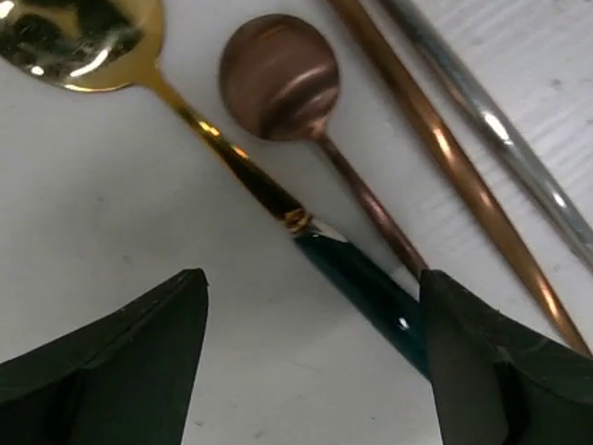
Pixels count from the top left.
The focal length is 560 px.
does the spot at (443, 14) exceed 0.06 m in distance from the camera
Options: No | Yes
Yes

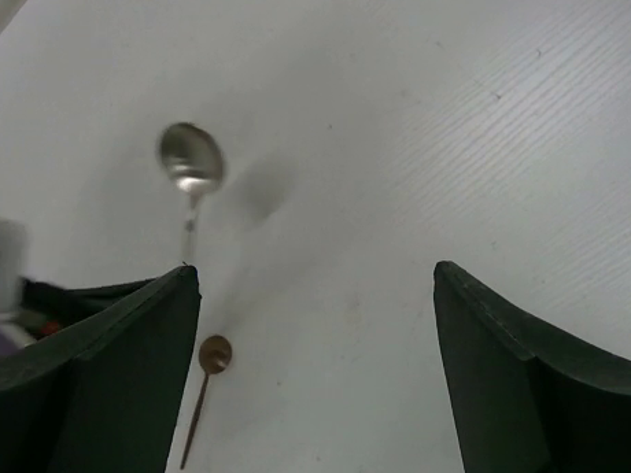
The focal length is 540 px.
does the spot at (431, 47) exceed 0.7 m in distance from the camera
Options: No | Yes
No

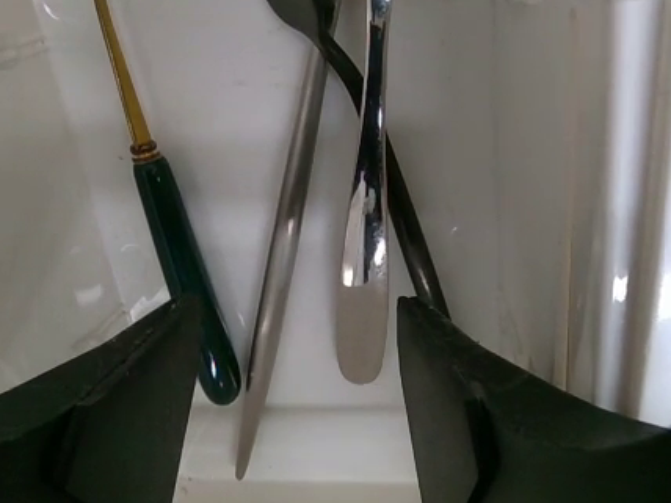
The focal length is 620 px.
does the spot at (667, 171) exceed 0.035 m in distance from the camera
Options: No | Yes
Yes

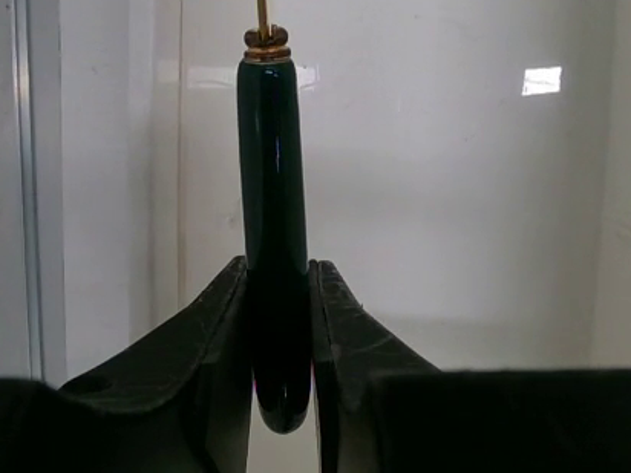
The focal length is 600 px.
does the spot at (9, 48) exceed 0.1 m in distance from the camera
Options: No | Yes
Yes

